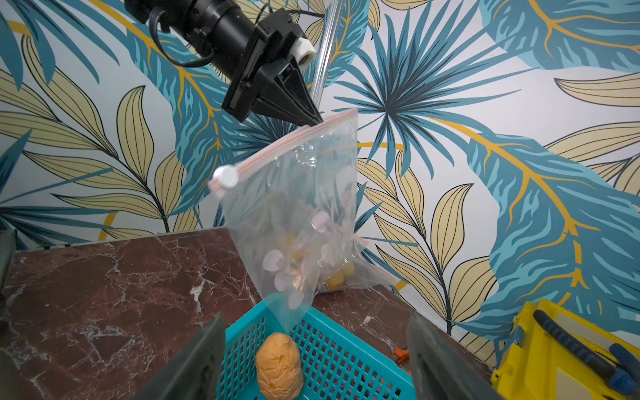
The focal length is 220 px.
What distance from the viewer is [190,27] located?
0.207 metres

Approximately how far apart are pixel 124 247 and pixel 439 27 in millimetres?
938

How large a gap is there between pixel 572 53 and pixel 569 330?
48.3 cm

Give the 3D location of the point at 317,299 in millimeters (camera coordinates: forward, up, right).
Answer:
(537, -227, 7)

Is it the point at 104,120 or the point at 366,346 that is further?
the point at 104,120

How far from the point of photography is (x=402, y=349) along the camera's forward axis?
0.472 m

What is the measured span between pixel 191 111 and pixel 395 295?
29.00 inches

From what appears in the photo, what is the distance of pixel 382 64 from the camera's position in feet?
2.306

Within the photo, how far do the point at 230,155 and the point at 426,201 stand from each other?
0.608 metres

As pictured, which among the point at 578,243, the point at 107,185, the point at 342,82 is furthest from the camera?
the point at 342,82

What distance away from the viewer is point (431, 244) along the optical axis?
615 mm

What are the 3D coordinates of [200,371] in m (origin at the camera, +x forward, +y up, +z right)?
(0.076, -0.055, -0.039)

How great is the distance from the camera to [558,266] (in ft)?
1.499

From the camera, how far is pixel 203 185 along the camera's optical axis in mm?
704

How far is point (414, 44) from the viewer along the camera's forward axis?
2.094 feet

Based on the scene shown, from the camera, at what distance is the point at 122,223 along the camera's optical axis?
0.596 metres

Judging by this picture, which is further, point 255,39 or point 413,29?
point 413,29

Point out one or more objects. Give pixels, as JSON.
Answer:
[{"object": "zipper bag", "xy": [297, 214]}]
